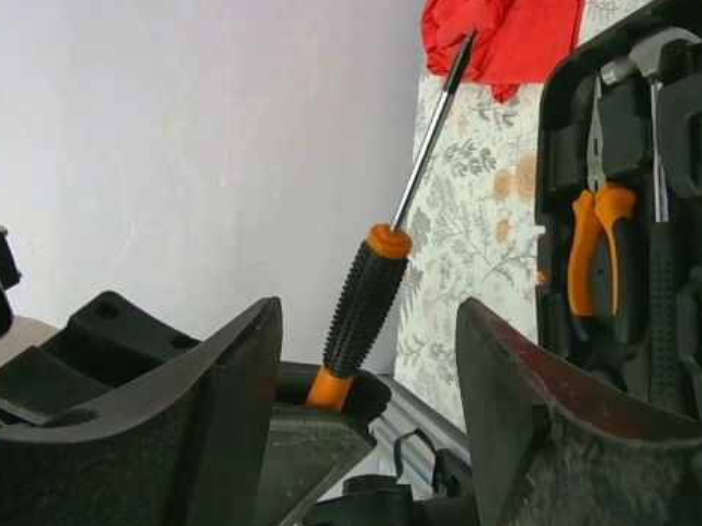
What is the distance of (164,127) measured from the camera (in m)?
0.653

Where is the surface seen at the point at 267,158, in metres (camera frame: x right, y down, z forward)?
(-0.098, -0.123, 0.688)

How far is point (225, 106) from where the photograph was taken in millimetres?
668

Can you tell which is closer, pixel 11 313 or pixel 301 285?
pixel 11 313

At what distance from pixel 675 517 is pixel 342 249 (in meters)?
0.679

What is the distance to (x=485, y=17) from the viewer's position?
18.19 inches

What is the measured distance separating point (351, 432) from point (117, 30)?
61.1 centimetres

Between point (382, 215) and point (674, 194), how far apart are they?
1.486 ft

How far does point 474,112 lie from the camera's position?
545mm

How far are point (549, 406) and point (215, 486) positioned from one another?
0.049 m

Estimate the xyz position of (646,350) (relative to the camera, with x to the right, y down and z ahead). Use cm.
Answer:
(15.9, 4.7, 30.9)

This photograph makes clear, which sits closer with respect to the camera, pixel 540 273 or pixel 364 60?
pixel 540 273

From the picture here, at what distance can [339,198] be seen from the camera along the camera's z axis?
717 millimetres

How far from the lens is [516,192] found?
0.472 m

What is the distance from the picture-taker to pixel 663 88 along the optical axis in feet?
0.971

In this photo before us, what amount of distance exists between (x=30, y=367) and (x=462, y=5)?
0.439 metres

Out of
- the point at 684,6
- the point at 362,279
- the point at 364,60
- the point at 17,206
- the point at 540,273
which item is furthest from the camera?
the point at 364,60

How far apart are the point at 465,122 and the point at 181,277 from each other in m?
0.361

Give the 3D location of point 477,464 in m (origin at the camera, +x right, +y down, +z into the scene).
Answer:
(0.025, 0.040, 0.117)

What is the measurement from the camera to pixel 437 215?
61.2cm

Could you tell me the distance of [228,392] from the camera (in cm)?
9.4

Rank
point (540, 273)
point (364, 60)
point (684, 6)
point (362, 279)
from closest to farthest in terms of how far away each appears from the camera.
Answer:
point (362, 279)
point (684, 6)
point (540, 273)
point (364, 60)

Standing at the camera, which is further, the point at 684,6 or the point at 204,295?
the point at 204,295
